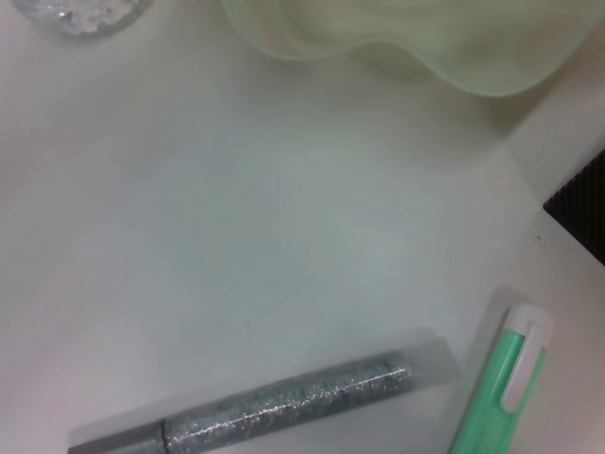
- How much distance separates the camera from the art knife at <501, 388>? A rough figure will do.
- ~20 centimetres.
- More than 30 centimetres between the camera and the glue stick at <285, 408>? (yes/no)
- No.
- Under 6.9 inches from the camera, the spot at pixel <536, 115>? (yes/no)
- No.
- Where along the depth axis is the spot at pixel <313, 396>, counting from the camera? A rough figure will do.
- ~19 centimetres.
